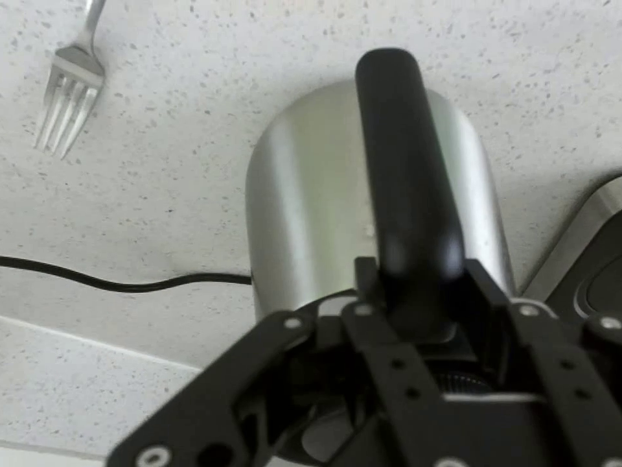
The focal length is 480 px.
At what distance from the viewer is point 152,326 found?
0.464 metres

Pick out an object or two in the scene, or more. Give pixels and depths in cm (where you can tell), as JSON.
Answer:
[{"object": "jar", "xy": [312, 213]}, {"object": "black cable", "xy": [72, 275]}, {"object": "speckled counter", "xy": [170, 194], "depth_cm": 33.7}, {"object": "fork", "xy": [69, 96], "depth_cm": 27.2}]

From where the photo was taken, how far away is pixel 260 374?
10.1 cm

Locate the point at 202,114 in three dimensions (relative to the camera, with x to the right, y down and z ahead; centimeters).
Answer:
(-6.5, -7.2, 28.9)

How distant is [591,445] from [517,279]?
1.249ft

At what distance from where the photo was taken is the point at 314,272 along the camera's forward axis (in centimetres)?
18.0

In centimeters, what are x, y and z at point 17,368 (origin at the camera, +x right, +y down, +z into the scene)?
(-30.1, 13.8, 50.0)

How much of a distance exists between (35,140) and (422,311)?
0.270 metres

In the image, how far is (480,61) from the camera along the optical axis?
0.267 meters

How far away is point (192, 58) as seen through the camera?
26.4 centimetres

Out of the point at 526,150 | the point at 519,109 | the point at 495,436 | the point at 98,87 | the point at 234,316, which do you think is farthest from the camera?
the point at 234,316

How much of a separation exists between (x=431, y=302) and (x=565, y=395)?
6.0 cm

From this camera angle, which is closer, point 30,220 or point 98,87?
point 98,87

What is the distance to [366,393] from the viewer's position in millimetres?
99

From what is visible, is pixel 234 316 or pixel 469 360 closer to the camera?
pixel 469 360

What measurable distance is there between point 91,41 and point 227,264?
7.69 inches

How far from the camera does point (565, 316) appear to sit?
1.314 ft

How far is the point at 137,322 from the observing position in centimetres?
45.7
